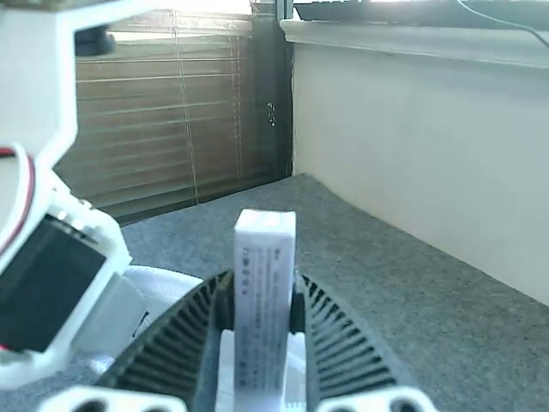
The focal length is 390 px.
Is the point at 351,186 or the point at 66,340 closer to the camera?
the point at 66,340

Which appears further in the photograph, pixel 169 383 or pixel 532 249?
pixel 532 249

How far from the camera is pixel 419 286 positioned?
0.416m

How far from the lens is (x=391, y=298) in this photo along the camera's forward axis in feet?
1.305

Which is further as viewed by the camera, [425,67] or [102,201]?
[102,201]

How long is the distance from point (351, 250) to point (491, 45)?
25.9 cm

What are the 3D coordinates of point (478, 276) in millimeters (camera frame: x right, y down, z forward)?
(215, 78, 432)

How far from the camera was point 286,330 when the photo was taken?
117 mm

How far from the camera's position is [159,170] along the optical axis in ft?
1.946

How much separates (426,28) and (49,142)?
39.1 centimetres

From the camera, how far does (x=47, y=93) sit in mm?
113

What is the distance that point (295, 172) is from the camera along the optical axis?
72.5 centimetres

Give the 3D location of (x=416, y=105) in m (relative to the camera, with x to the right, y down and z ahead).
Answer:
(0.159, -0.123, 0.471)

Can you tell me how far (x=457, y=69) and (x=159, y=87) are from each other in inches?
15.07

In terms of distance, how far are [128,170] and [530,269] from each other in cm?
52.8

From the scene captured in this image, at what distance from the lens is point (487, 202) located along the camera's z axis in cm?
43.1

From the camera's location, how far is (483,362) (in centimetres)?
32.5

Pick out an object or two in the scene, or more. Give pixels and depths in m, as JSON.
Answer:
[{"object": "white block", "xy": [263, 283], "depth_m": 0.112}]
